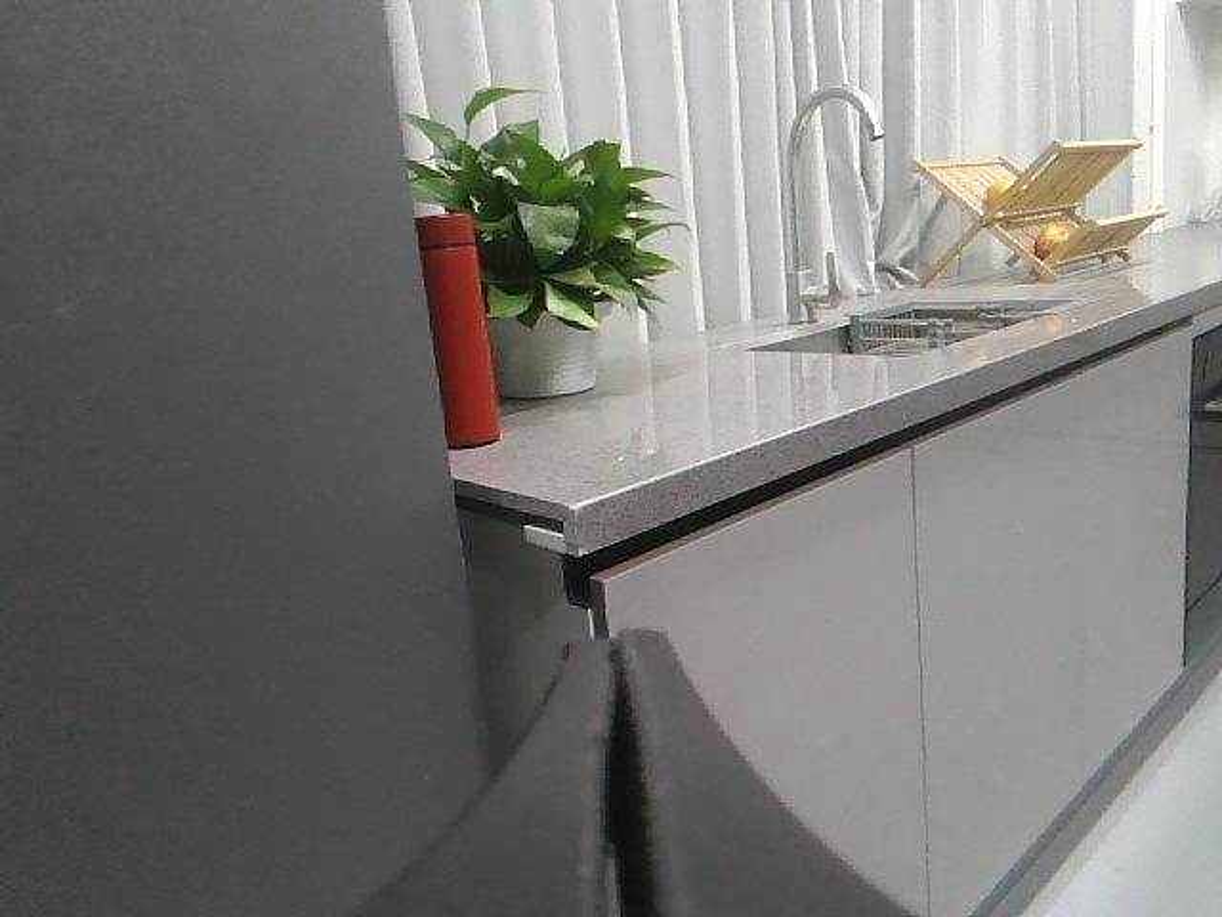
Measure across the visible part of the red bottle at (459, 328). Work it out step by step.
Actual span ≈ 22.6 cm
Edge pixels: (444, 214), (476, 445)
Span in pixels = √((476 − 444)² + (445 − 214)²) = 233 px
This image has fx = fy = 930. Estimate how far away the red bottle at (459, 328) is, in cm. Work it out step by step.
Distance = focal length × actual span / span in pixels = 930 × 22.6 / 233 = 90.2 cm
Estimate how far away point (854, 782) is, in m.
1.036
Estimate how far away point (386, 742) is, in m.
0.680
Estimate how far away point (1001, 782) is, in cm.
130.6
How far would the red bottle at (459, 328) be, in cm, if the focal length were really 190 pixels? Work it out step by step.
Distance = focal length × actual span / span in pixels = 190 × 22.6 / 233 = 18.4 cm
